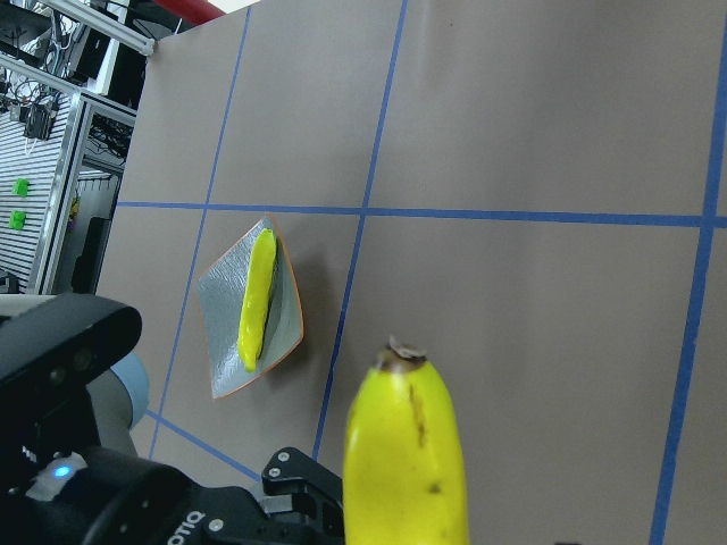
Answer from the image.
the surface at (590,478) depth: 474 millimeters
which nearer the surface at (426,110) or the surface at (457,363): the surface at (457,363)
lens-to-surface at (532,226) distance: 554 millimeters
distance camera to the surface at (493,363): 556 millimeters
nearest to cam (the surface at (617,385)|the surface at (64,304)): the surface at (64,304)
the surface at (617,385) to the surface at (64,304) straight line: 444 millimeters
measured distance the surface at (493,363) to the surface at (532,226): 151 millimeters
